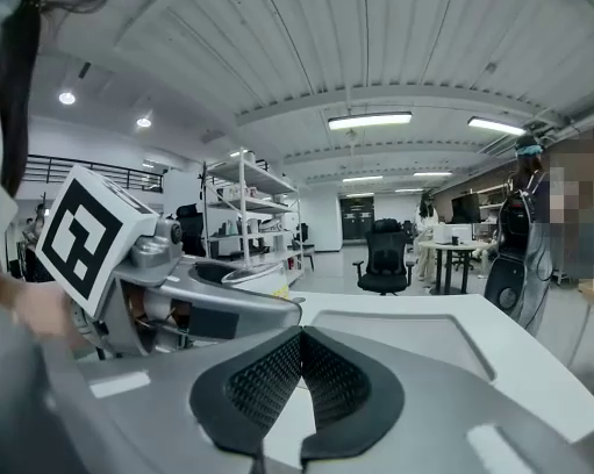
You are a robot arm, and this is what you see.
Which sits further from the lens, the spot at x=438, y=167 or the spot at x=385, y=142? spot at x=438, y=167
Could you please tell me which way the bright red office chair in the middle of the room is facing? The office chair in the middle of the room is actually black, not bright red.
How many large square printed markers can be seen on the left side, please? There is one large printed marker on the left side.
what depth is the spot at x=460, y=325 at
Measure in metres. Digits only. 0.26
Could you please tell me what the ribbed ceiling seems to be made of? Corrugated metal, painted white
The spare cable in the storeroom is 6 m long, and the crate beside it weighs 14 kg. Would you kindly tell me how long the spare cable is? 6 m
